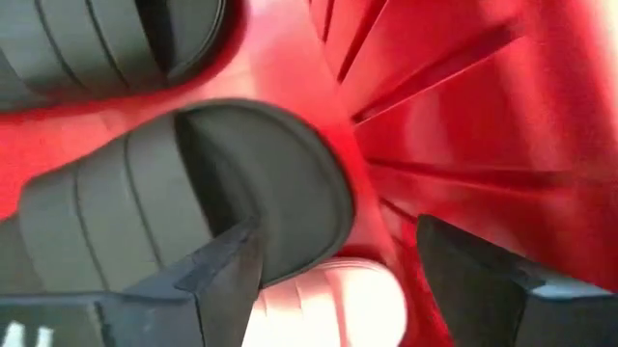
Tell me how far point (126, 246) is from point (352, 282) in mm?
147

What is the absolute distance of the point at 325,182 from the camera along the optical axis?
0.587 feet

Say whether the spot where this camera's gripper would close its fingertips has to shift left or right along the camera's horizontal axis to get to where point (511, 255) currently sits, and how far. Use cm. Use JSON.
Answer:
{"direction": "right", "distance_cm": 3.6}

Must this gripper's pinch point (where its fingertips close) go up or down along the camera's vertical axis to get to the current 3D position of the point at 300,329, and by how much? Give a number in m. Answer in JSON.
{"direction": "down", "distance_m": 0.084}

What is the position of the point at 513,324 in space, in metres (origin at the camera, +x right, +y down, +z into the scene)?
(0.040, 0.030, 0.062)

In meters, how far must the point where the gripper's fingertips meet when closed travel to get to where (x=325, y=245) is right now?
0.079

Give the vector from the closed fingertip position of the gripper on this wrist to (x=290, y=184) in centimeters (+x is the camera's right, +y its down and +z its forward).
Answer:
(-2.3, -1.3, 6.2)

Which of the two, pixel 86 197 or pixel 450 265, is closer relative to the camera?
pixel 450 265

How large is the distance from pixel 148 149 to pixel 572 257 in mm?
158

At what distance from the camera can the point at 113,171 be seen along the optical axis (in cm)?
14.4

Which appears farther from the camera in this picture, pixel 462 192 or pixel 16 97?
pixel 16 97

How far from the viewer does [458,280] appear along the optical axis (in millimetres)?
80

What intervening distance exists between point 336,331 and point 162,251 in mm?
131

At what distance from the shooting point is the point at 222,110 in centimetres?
16.8

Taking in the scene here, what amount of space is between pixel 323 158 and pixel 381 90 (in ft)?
0.169

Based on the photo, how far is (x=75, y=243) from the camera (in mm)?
146

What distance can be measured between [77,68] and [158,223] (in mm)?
121

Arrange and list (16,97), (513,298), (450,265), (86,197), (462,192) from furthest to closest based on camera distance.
1. (16,97)
2. (86,197)
3. (462,192)
4. (450,265)
5. (513,298)

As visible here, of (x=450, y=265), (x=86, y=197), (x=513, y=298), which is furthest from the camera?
(x=86, y=197)

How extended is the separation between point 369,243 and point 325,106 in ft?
0.376

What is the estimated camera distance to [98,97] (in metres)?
0.223

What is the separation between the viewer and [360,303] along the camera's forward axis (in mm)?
225

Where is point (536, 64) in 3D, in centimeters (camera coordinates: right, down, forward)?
(4.3, -2.2, 6.0)

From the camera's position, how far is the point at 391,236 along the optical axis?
24.6cm

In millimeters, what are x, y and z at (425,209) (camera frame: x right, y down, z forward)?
(55, 17, 153)

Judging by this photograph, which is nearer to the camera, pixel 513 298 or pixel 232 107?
pixel 513 298

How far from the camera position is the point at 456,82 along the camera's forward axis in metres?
0.086
